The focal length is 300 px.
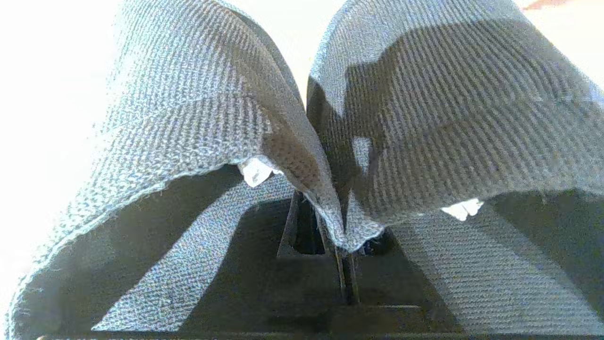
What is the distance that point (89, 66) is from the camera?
407 millimetres

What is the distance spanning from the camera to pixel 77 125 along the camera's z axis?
1.373 feet

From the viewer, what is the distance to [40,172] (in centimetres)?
43.1
